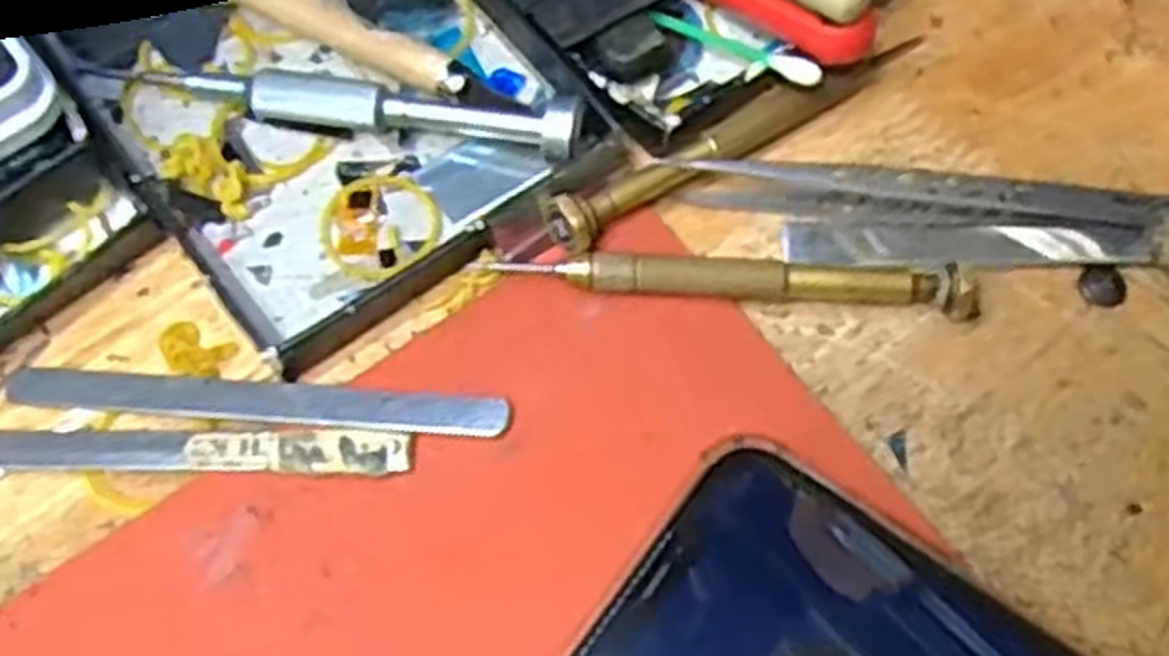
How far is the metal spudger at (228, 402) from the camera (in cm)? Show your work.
Edge pixels: (6, 383), (513, 418)
Actual size across the view ~ 11.2 cm
Size in the image = sqrt((513 - 6)**2 + (418 - 383)**2) = 508 px
Focal length ~ 1210 px
Depth = focal length * actual size / size in the image = 1210 * 11.2 / 508 = 26.7 cm
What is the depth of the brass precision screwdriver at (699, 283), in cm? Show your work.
Edge pixels: (490, 264), (978, 302)
Actual size across the view ~ 11.1 cm
Size in the image = sqrt((978 - 490)**2 + (302 - 264)**2) = 489 px
Depth = focal length * actual size / size in the image = 1210 * 11.1 / 489 = 27.5 cm
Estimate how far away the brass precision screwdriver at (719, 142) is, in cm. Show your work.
Edge pixels: (547, 226), (921, 42)
Actual size across the view ~ 10.0 cm
Size in the image = sqrt((921 - 547)**2 + (226 - 42)**2) = 417 px
Depth = focal length * actual size / size in the image = 1210 * 10.0 / 417 = 29.0 cm
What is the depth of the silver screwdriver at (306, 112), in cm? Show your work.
Edge pixels: (81, 73), (582, 124)
Actual size across the view ~ 12.1 cm
Size in the image = sqrt((582 - 81)**2 + (124 - 73)**2) = 504 px
Depth = focal length * actual size / size in the image = 1210 * 12.1 / 504 = 29.0 cm
